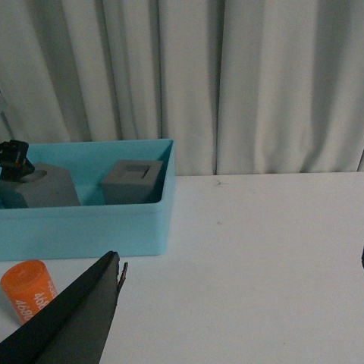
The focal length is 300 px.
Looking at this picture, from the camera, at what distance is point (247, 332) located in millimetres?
356

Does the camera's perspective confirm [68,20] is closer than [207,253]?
No

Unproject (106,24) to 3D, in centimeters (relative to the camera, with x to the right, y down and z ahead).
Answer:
(-13.0, -27.2, 53.3)

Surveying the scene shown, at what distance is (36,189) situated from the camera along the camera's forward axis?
1.696ft

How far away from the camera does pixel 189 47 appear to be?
54.3cm

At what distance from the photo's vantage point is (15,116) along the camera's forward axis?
64.0cm

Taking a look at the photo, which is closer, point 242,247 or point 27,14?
point 242,247

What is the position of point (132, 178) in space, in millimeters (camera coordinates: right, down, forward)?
(-83, -6, 526)

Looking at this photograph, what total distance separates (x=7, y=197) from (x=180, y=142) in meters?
0.333

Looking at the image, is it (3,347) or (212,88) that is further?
(212,88)

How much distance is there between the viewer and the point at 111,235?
18.02 inches

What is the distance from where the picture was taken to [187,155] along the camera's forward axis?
0.673 m

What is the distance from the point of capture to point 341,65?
544 mm

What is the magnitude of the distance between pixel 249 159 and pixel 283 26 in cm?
27.0

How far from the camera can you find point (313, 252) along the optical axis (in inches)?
18.25

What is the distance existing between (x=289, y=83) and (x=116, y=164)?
371mm

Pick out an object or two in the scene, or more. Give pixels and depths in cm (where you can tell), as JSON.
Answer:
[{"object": "slotted cube", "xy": [134, 181], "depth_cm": 51.3}, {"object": "box", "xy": [69, 228]}]

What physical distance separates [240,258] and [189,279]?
88 mm
